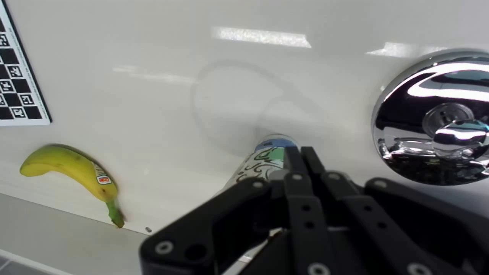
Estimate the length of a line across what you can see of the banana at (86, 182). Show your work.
Real size ≈ 15.1 cm
Edge pixels: (32, 152), (117, 199)
Size in the image = √((117 − 32)² + (199 − 152)²) = 97 px
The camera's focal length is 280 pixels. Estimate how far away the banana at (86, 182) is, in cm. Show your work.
Distance from the camera = focal length × real size ÷ size in the image = 280 × 15.1 ÷ 97 = 43.6 cm
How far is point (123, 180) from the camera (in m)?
0.45
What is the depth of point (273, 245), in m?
0.09
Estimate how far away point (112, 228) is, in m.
0.52
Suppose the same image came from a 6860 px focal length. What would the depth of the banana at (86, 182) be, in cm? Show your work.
Distance from the camera = focal length × real size ÷ size in the image = 6860 × 15.1 ÷ 97 = 1067.9 cm
